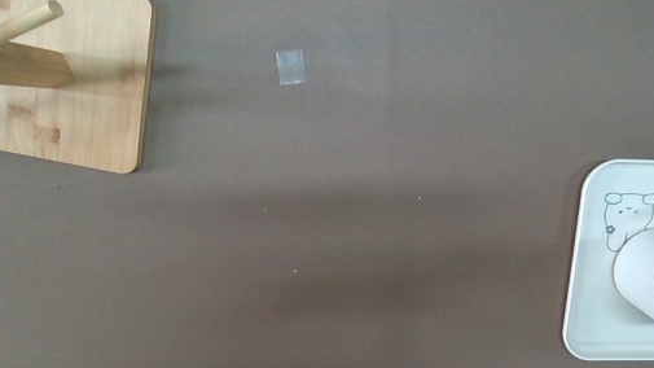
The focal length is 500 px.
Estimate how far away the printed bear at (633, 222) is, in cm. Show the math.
True span ≈ 4.9 cm
Opposite edges: (605, 222), (650, 222)
Apparent span = 650 - 605 = 45 px
Distance from the camera = focal length · true span / apparent span = 500 · 4.9 / 45 = 54.4 cm
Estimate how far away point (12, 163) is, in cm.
47.1
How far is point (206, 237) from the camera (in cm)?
49.8
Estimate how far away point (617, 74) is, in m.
0.48
